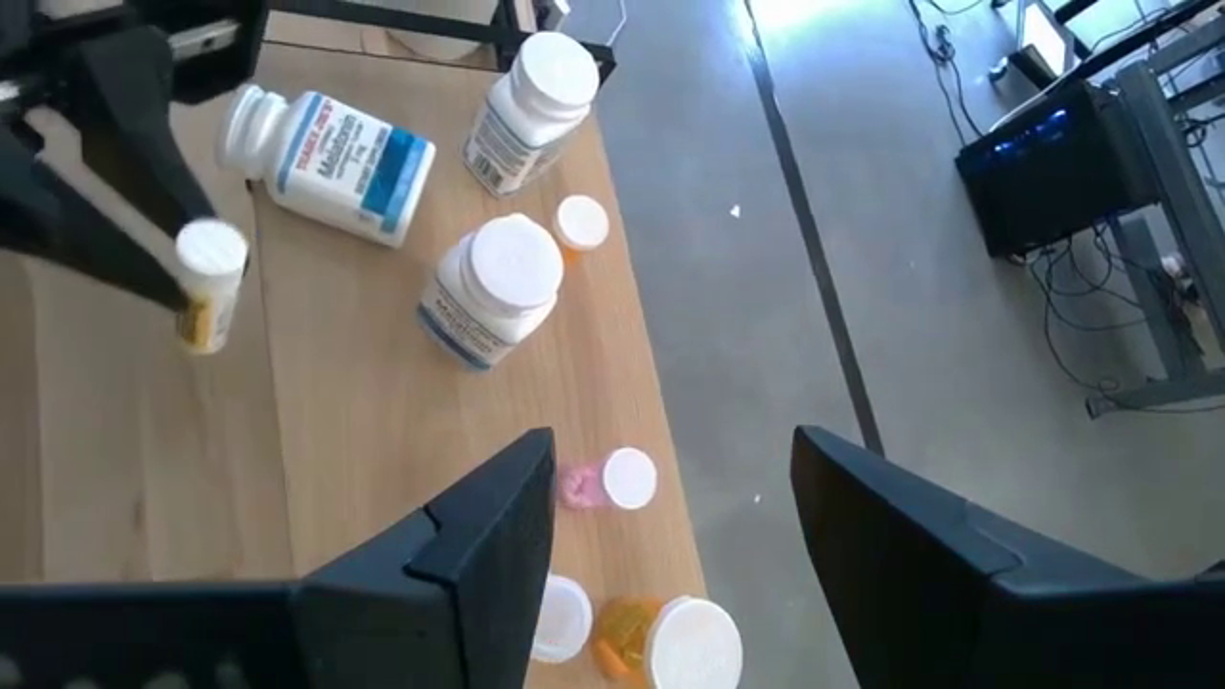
Express the location of the white bottle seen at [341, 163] relative to the camera as a 3D vector in cm, with the axes being x right, y up, z backward.
=> -12.5, 8.0, -27.1
Report x, y, z in cm for the blue label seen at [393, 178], relative to the camera, with axes x right, y up, z backward.
=> -10.4, 7.5, -27.6
What translation vector, in cm, points from the camera to the pink vial? Axes: x right, y up, z backward.
=> -0.4, -5.9, -26.8
